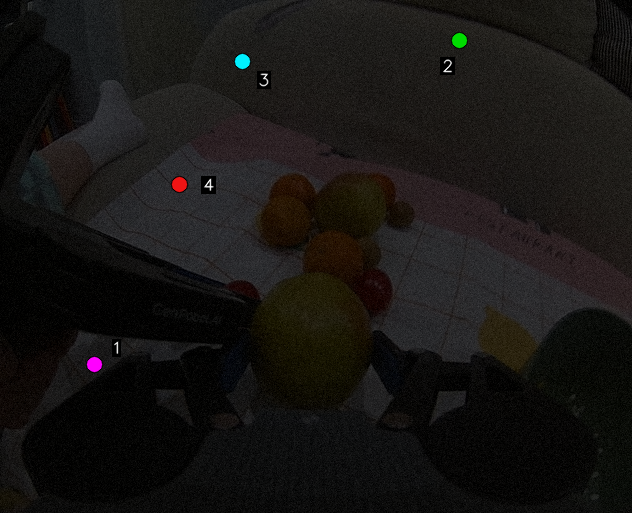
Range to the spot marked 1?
7.0 inches
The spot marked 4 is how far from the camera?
15.1 inches
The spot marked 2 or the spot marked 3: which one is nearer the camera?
The spot marked 2
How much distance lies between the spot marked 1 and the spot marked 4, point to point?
11.1 inches
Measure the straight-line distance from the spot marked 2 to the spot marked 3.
15.6 inches
